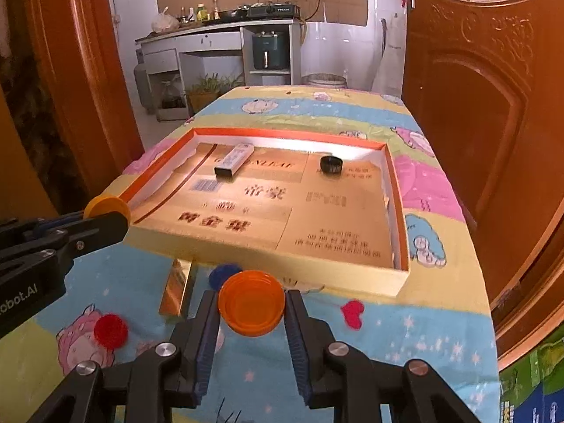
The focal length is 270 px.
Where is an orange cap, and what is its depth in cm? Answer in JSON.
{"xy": [251, 302], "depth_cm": 11.8}
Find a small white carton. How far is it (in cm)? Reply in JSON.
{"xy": [233, 159], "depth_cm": 35.5}
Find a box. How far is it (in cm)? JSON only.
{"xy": [290, 261], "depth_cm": 20.7}
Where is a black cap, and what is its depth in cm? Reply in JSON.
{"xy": [331, 163], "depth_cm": 33.4}
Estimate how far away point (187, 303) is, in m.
0.210
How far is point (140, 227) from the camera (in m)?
0.242
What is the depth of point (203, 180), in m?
0.347
